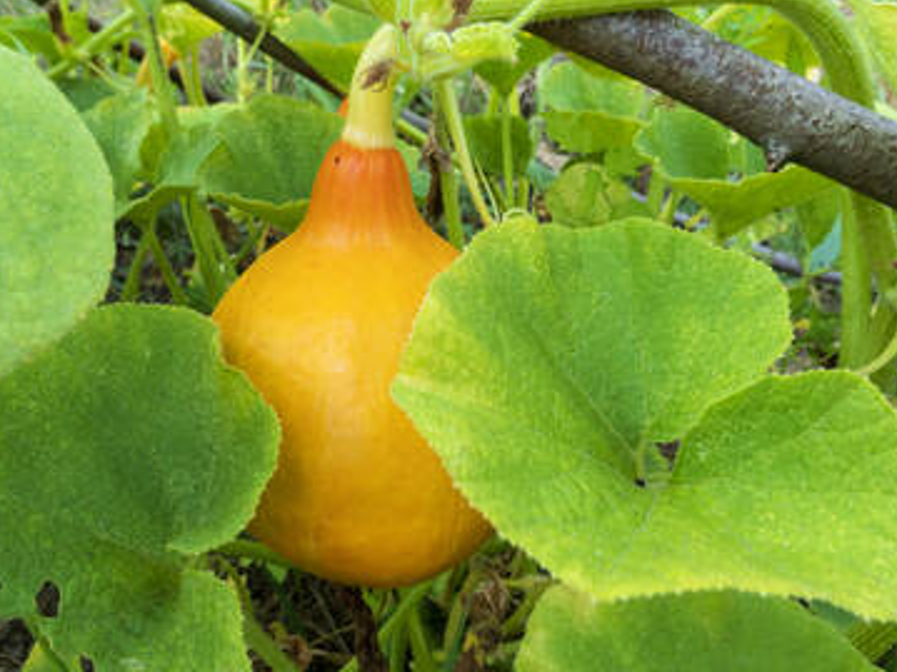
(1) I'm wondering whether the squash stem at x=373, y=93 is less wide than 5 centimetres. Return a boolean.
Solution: true
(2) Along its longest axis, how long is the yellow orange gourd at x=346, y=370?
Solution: 20.4 centimetres
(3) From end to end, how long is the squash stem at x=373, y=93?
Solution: 5.4 centimetres
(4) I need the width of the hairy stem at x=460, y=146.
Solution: 0.6 centimetres
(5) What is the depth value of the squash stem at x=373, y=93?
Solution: 61.7 centimetres
